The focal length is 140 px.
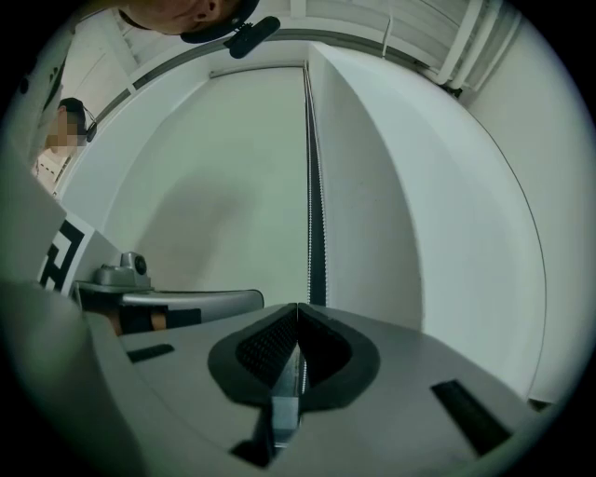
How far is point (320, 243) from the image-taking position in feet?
0.92

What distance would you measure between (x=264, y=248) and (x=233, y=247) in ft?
0.21

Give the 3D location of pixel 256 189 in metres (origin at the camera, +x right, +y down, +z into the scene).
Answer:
(-0.095, -0.106, 0.302)

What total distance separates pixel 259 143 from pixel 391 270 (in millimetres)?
428

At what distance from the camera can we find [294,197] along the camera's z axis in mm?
300

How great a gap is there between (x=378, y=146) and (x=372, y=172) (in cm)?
2.1

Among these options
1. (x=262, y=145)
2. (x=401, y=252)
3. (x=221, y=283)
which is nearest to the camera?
(x=401, y=252)

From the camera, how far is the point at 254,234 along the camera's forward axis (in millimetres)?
272

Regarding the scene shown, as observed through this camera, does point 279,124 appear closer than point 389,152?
No

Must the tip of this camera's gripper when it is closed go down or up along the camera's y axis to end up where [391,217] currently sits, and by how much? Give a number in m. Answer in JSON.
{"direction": "up", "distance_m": 0.065}

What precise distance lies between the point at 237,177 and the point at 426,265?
1.201 ft

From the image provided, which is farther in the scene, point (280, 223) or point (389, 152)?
point (280, 223)

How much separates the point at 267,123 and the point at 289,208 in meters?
0.33

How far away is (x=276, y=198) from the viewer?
297mm

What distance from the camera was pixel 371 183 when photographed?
0.11m

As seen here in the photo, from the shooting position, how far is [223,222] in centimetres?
27.6

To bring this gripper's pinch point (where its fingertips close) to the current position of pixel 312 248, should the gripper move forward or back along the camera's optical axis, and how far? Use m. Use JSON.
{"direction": "forward", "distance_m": 0.174}

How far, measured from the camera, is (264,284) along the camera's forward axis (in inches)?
9.68

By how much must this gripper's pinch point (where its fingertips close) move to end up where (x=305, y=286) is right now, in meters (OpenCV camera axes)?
(0.021, 0.040, 0.145)

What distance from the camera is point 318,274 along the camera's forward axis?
0.26m

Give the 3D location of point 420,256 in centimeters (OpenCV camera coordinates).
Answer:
(6.0, 1.0, 5.6)

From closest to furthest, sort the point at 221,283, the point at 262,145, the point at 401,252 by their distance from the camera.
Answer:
the point at 401,252 < the point at 221,283 < the point at 262,145

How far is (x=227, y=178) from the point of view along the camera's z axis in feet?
1.01

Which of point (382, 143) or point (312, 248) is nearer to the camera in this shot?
point (382, 143)

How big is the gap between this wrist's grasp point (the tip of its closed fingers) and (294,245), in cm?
16.7

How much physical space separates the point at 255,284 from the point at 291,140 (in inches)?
15.11

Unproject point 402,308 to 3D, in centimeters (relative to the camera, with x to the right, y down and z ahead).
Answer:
(5.9, 4.1, 6.4)
